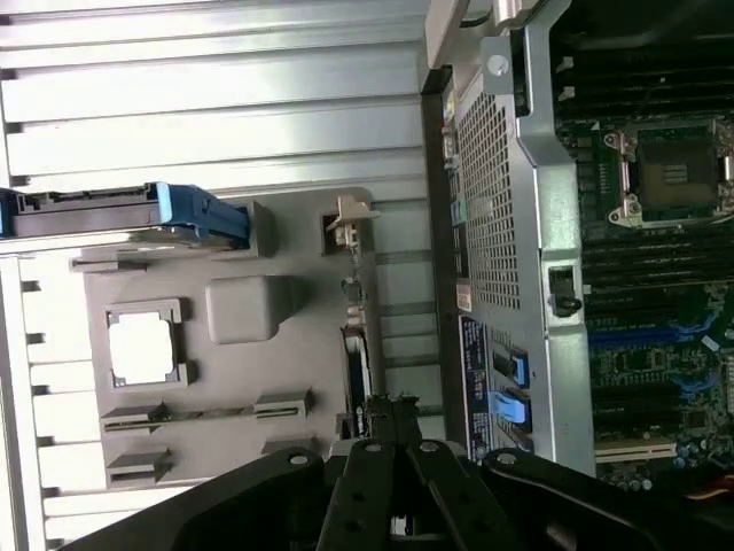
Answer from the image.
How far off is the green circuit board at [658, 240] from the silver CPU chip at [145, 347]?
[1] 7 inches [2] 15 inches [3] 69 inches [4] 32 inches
2
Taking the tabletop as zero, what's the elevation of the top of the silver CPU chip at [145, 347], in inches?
1 inch
